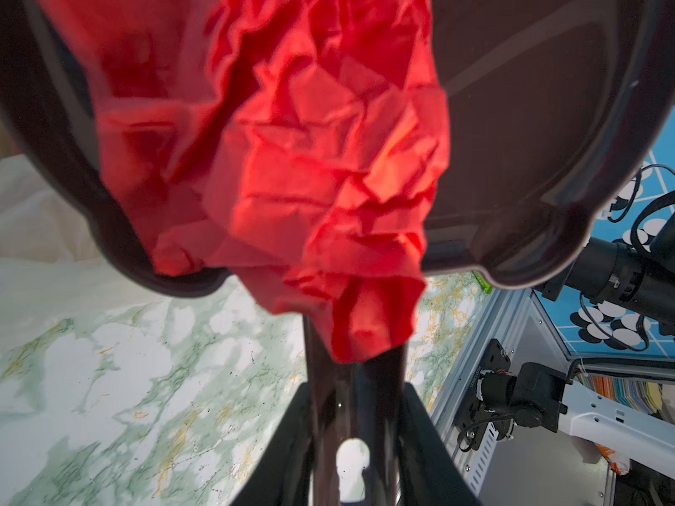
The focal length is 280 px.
A string stretched from the surface at [190, 480] to the surface at [477, 413] would measure 47 cm.
In this image, the depth of the surface at [138, 473] is roughly 31 cm.
From the viewpoint of this photo, the surface at [22, 445] is 28 cm away.
Straight-line distance, the surface at [138, 473] to the surface at [22, 445]: 10 cm.
The z-distance from the camera to the surface at [457, 320] is 57 cm.
The distance between the camera and the surface at [190, 480] comes out to 33 cm.
Given the surface at [608, 292] and the surface at [445, 350], the farther one from the lens is the surface at [445, 350].
From the viewpoint of this photo, the surface at [477, 413] is 53 cm away.
